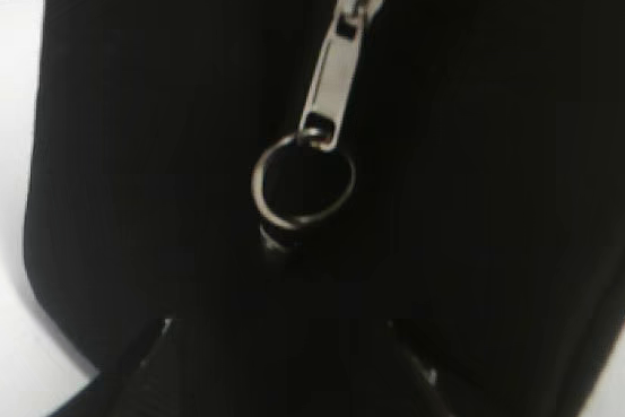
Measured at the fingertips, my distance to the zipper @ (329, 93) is 6.0 centimeters.
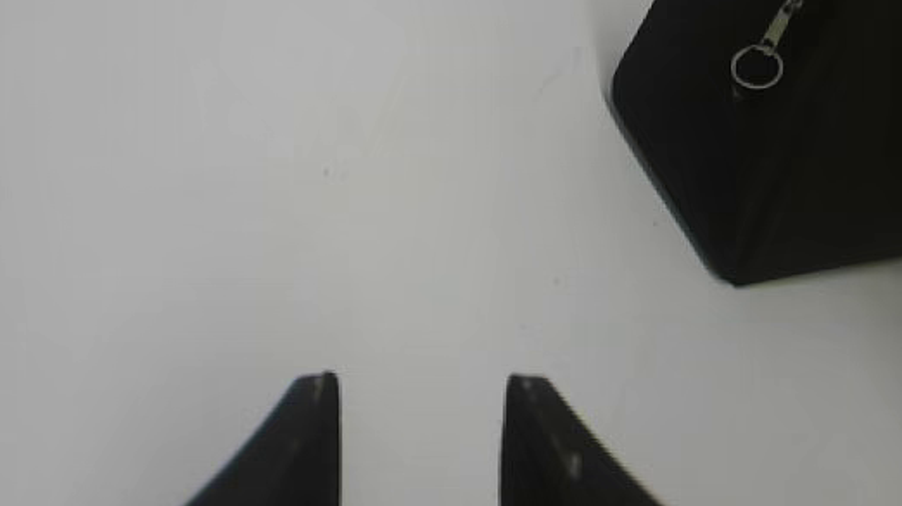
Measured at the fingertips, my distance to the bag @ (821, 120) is 29.7 centimeters.
